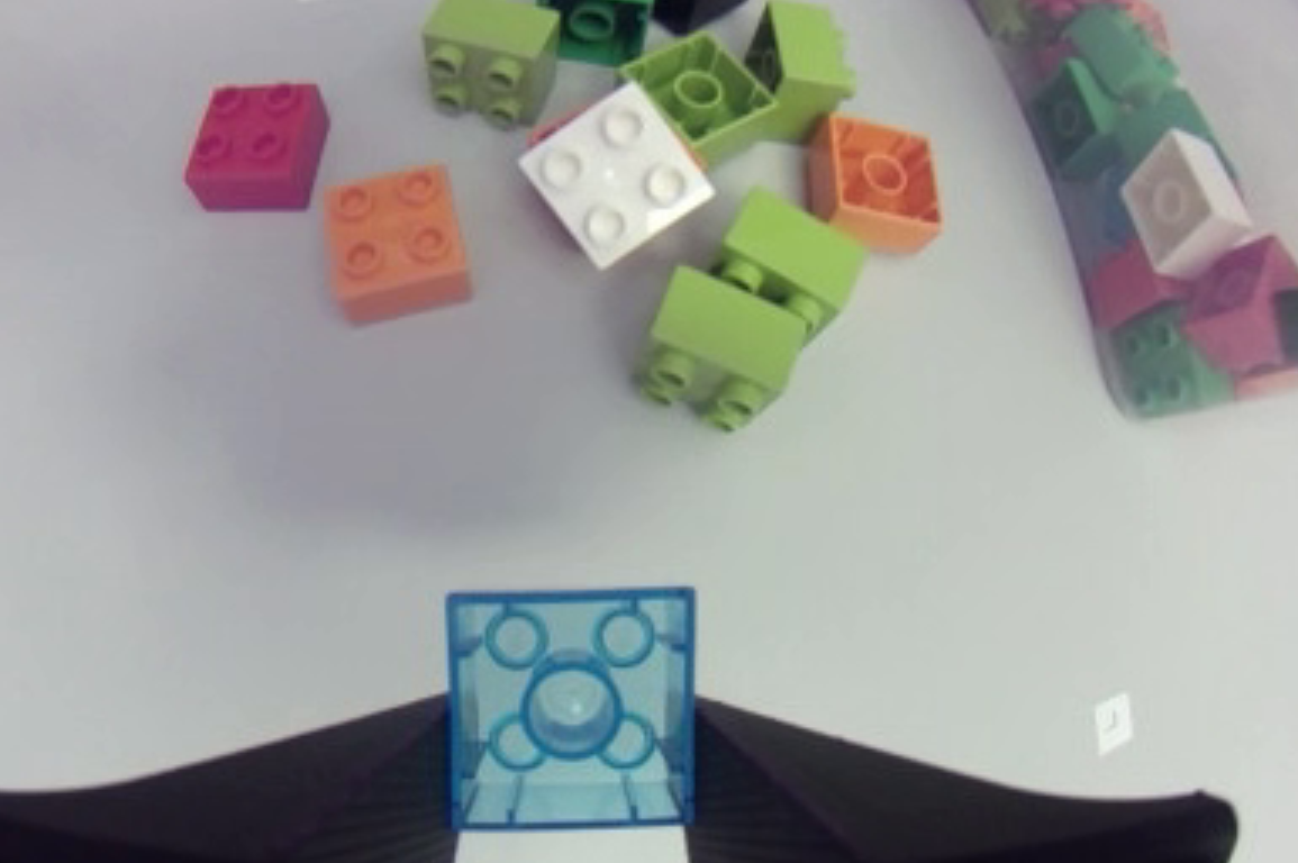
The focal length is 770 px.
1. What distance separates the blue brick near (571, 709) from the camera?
10.3 cm.
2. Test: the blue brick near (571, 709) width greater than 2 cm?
Yep.
